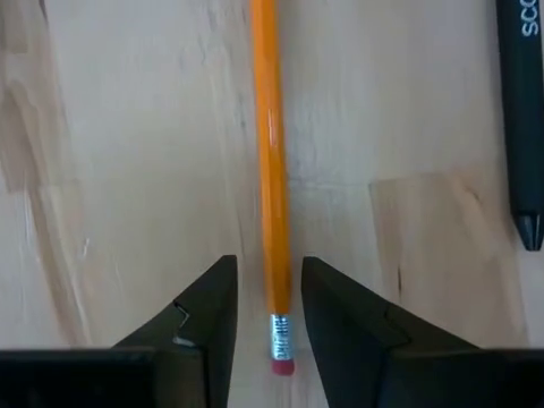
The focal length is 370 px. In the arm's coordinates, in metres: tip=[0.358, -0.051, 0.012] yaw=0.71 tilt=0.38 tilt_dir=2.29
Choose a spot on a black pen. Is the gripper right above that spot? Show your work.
Black pen: at (524, 96)
Where the gripper would land: (270, 272)
Offset right in the image ≈ 0.073 m
Offset up in the image ≈ 0.051 m
Image right, in the arm's axes = (cos(yaw), sin(yaw)) = (cos(0.71), sin(0.71)) = (0.758, 0.652)
Image up, in the arm's axes = (-sin(yaw), cos(yaw)) = (-0.652, 0.758)
Move = offset right × image right + offset up × image up = 0.073 × (0.758, 0.652) + 0.051 × (-0.652, 0.758) = (0.022, 0.086) m
Target = tip + move = (0.358, -0.051) + (0.022, 0.086) = (0.380, 0.035) m
Distance to move = √(0.022² + 0.086²) = 0.089 m
Lined up (within 0.02 m)? 0.089 ≥ 0.02, so no
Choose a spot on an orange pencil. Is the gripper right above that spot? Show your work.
Orange pencil: at (270, 119)
Where the gripper would land: (270, 272)
Offset right in the image ≈ -0.001 m
Offset up in the image ≈ 0.045 m
Image right, in the arm's axes = (cos(yaw), sin(yaw)) = (cos(0.71), sin(0.71)) = (0.758, 0.652)
Image up, in the arm's axes = (-sin(yaw), cos(yaw)) = (-0.652, 0.758)
Move = offset right × image right + offset up × image up = -0.001 × (0.758, 0.652) + 0.045 × (-0.652, 0.758) = (-0.030, 0.033) m
Target = tip + move = (0.358, -0.051) + (-0.030, 0.033) = (0.328, -0.018) m
Distance to move = √((-0.030)² + 0.033²) = 0.045 m
Lined up (within 0.02 m)? 0.045 ≥ 0.02, so no
